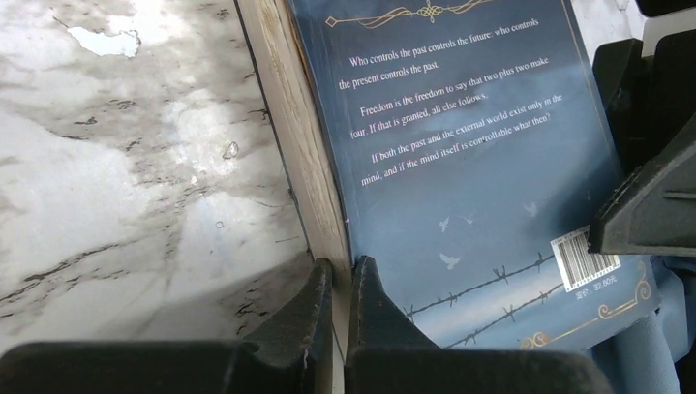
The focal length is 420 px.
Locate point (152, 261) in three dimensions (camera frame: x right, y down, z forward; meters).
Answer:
(-0.057, 0.019, 0.124)

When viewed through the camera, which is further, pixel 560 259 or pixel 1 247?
pixel 560 259

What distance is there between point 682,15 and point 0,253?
29.7cm

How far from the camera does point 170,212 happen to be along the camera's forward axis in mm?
127

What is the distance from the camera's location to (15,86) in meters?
0.106

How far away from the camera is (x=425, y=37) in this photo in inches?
6.00

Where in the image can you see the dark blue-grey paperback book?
[455, 152]

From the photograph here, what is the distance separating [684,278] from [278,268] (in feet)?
0.973

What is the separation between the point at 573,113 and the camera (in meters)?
0.172

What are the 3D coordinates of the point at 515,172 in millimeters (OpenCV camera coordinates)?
(65, -9, 160)

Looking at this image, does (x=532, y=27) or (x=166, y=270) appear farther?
(x=532, y=27)

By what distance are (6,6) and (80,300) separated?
0.244ft

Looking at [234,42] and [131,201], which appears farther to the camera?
[234,42]

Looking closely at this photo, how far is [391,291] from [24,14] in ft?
0.411

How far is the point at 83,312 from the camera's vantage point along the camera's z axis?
0.113 meters

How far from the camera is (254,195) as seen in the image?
0.144 metres

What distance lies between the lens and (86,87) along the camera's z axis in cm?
11.5

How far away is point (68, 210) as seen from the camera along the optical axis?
0.112 m
